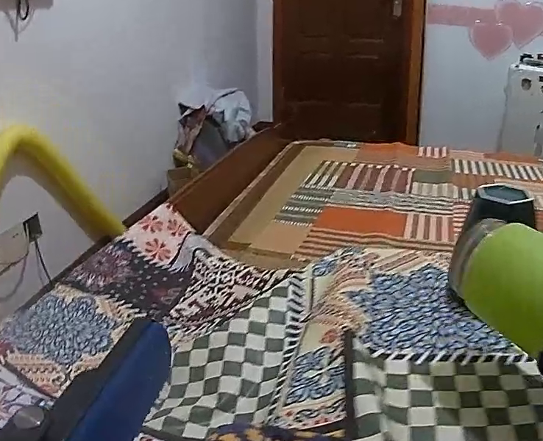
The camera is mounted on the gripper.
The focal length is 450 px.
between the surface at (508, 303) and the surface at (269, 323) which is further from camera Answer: The surface at (269, 323)
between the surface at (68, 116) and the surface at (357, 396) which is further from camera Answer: The surface at (68, 116)
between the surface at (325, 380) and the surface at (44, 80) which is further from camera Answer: The surface at (44, 80)
